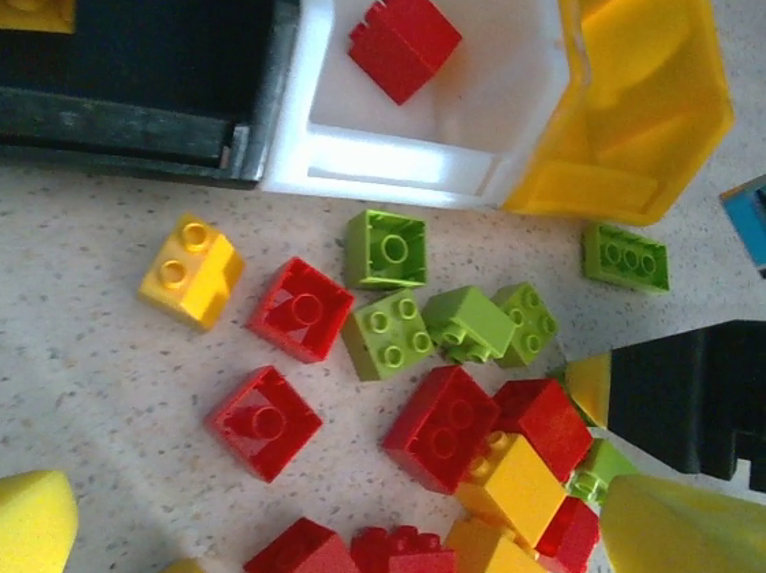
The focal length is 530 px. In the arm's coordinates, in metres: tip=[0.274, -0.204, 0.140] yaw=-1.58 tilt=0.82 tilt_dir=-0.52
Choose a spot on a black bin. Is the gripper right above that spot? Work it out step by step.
Black bin: at (97, 116)
Going straight down, the gripper lands at: (186, 458)
Error right in the picture ≈ -0.044 m
Error up in the picture ≈ 0.113 m
Picture right, in the arm's axes = (cos(yaw), sin(yaw)) = (cos(-1.58), sin(-1.58)) = (-0.009, -1.000)
Picture up, in the arm's axes = (-sin(yaw), cos(yaw)) = (1.000, -0.009)
Move = error right * picture right + error up * picture up = -0.044 * (-0.009, -1.000) + 0.113 * (1.000, -0.009) = (0.113, 0.043) m
Target = tip + move = (0.274, -0.204) + (0.113, 0.043) = (0.387, -0.161) m
Distance to move = sqrt(0.113^2 + 0.043^2) = 0.121 m
Lined up (within 0.02 m)? 0.121 >= 0.02, so no
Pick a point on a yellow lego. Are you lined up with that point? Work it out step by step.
Yellow lego: at (22, 0)
Going straight down, the gripper lands at: (186, 458)
Error right in the picture ≈ -0.072 m
Error up in the picture ≈ 0.162 m
Picture right, in the arm's axes = (cos(yaw), sin(yaw)) = (cos(-1.58), sin(-1.58)) = (-0.009, -1.000)
Picture up, in the arm's axes = (-sin(yaw), cos(yaw)) = (1.000, -0.009)
Move = error right * picture right + error up * picture up = -0.072 * (-0.009, -1.000) + 0.162 * (1.000, -0.009) = (0.163, 0.071) m
Target = tip + move = (0.274, -0.204) + (0.163, 0.071) = (0.437, -0.133) m
Distance to move = sqrt(0.163^2 + 0.071^2) = 0.178 m
Lined up (within 0.02 m)? 0.178 >= 0.02, so no
